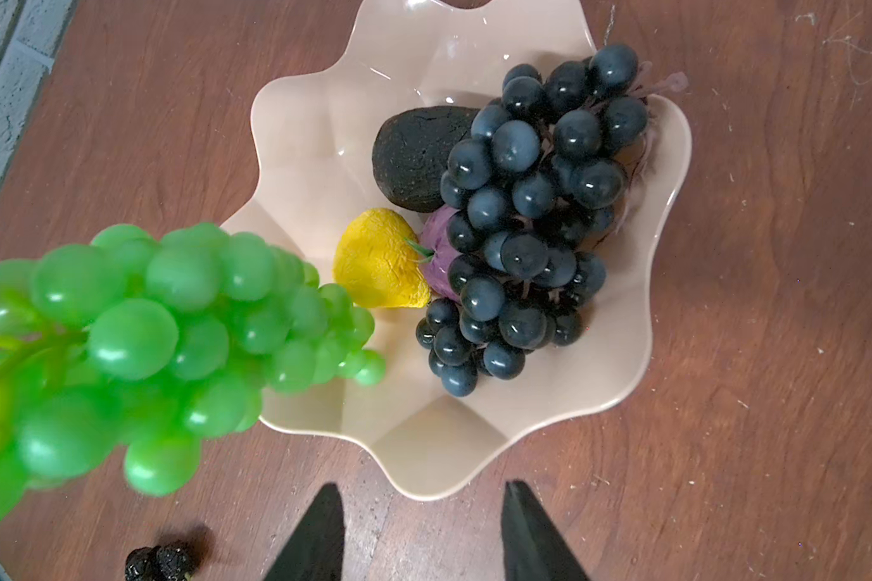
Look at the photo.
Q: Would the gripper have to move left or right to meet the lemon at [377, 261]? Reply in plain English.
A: I'd say left.
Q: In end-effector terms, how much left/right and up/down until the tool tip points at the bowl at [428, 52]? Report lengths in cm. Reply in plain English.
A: 0.6 cm to the right and 7.8 cm up.
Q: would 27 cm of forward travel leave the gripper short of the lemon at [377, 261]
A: No.
